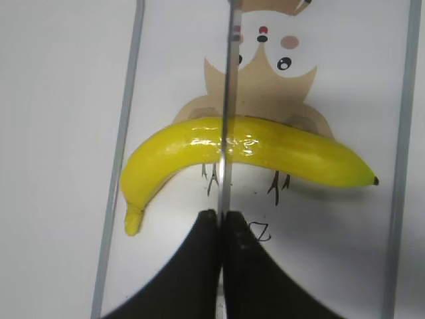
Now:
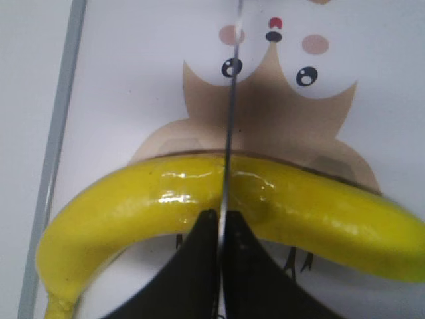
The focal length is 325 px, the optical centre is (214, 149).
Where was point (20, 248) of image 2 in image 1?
[105, 182]
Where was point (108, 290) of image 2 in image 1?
[161, 207]
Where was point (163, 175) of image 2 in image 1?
[192, 129]
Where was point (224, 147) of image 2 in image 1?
[231, 113]
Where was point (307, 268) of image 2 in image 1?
[286, 187]
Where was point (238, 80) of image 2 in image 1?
[239, 69]
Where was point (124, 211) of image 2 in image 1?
[171, 150]
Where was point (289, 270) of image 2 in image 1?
[273, 189]
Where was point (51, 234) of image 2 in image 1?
[129, 166]
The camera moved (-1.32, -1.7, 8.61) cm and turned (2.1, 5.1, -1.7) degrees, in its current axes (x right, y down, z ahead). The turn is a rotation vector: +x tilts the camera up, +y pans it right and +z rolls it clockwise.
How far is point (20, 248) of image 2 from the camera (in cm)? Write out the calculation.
Match in image 1: (105, 182)
Lens distortion: small
With the camera's turn undone = (105, 182) rotated by (-2.1, -5.1, 1.7) degrees = (70, 192)
Shift in y = 192 − 248 = -56 px
Pixels from centre = 192 − 149 = 43 px
Depth = (focal length × move down − pixels from centre × move ahead) / shift = (325 × (-1.7) − 43 × 8.61) / (-56) = (-552.5 − 370.23) / (-56) = -922.73 / (-56) = 16.5 cm
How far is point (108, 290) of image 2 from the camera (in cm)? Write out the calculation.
Match in image 1: (161, 207)
Lens distortion: small
With the camera's turn undone = (161, 207) rotated by (-2.1, -5.1, 1.7) degrees = (128, 219)
Shift in y = 219 − 290 = -71 px
Pixels from centre = 219 − 149 = 70 px
Depth = (focal length × move down − pixels from centre × move ahead) / shift = (325 × (-1.7) − 70 × 8.61) / (-71) = (-552.5 − 602.7) / (-71) = -1155.2 / (-71) = 16.3 cm
